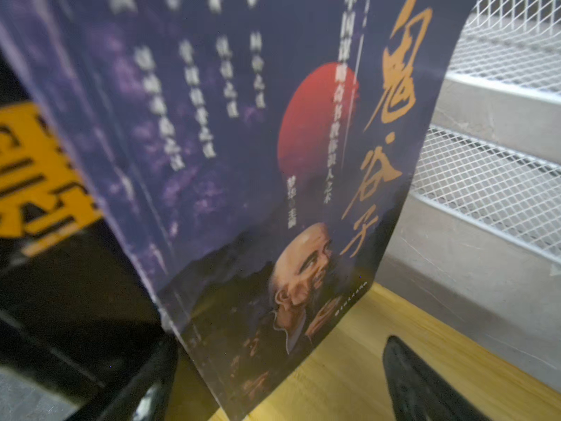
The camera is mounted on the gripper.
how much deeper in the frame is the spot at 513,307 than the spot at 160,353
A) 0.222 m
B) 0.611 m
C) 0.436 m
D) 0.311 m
A

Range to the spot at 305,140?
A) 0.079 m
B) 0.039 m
A

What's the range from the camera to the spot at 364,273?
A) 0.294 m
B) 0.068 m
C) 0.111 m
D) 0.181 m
D

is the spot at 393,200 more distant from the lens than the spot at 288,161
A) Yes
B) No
A

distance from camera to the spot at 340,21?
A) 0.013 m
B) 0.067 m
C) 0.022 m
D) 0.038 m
B

